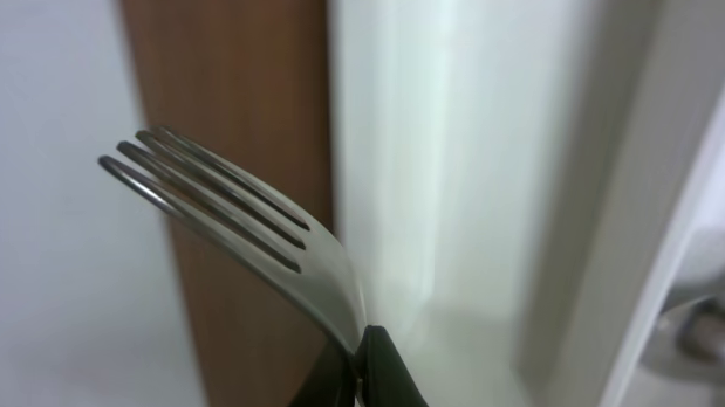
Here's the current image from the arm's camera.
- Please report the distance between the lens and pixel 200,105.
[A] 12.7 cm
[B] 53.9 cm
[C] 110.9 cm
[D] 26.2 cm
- [D]
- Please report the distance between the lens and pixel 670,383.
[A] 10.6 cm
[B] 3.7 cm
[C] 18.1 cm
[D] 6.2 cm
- [C]
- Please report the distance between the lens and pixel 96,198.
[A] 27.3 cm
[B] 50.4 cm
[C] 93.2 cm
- [A]
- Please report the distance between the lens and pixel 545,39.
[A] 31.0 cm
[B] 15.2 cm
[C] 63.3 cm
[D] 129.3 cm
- [B]
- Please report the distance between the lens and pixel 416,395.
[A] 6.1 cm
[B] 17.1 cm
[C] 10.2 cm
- [A]
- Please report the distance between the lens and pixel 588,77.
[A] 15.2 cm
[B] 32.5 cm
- [A]
